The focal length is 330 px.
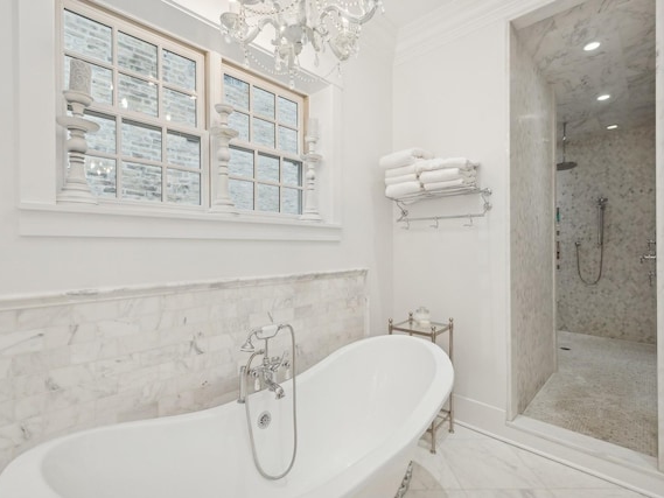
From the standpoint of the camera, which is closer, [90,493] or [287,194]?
[90,493]

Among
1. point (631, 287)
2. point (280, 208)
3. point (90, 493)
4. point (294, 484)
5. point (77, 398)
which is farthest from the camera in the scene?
point (631, 287)

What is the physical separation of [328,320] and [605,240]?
157 inches

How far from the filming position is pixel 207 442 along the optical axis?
4.16 feet

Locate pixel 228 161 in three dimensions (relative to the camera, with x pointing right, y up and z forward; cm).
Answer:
(-53, 45, 168)

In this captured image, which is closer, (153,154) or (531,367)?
(153,154)

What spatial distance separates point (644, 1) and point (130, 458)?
10.6ft

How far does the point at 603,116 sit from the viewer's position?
3.53 m

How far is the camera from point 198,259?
1502 millimetres

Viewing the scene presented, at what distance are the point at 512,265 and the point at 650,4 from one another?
1.61 metres

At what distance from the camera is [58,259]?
1.13 m

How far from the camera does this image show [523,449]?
1.98m

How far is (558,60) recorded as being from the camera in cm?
248

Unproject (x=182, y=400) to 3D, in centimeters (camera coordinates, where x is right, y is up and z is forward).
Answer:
(-65, -66, 143)

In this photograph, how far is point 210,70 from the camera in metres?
1.70

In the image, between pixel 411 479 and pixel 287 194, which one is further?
pixel 287 194

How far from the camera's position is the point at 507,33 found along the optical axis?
2058 mm

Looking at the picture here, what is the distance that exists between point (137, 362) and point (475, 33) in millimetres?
2691

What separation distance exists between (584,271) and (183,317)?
4.83 m

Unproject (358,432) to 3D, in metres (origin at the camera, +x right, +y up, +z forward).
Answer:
(0.14, -0.98, 1.78)

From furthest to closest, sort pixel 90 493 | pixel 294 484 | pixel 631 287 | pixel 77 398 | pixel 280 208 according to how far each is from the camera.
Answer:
pixel 631 287
pixel 280 208
pixel 294 484
pixel 77 398
pixel 90 493

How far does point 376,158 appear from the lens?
8.15ft

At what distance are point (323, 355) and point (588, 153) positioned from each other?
4.36m
